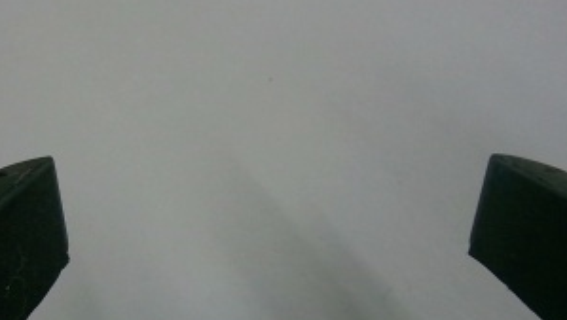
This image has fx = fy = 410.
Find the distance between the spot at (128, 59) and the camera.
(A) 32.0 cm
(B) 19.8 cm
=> B
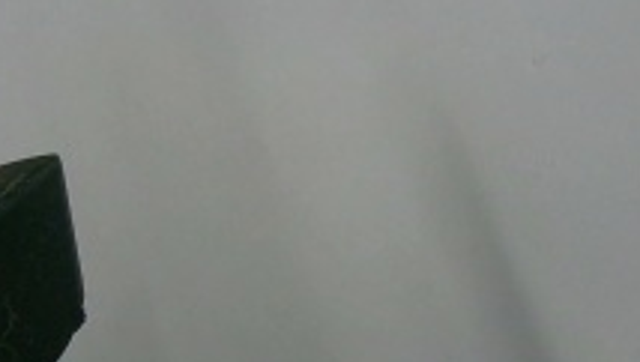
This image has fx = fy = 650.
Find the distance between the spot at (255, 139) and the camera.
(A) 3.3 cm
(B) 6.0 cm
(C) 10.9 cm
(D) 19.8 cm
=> D
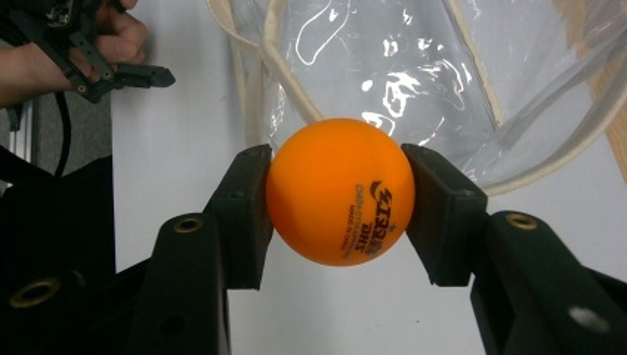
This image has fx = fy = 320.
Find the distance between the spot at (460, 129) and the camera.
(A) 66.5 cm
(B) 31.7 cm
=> B
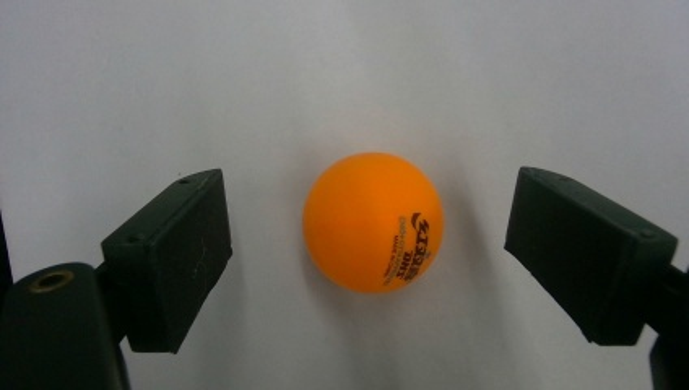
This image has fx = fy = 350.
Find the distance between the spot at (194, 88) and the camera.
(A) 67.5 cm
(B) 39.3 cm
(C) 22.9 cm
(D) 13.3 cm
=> D
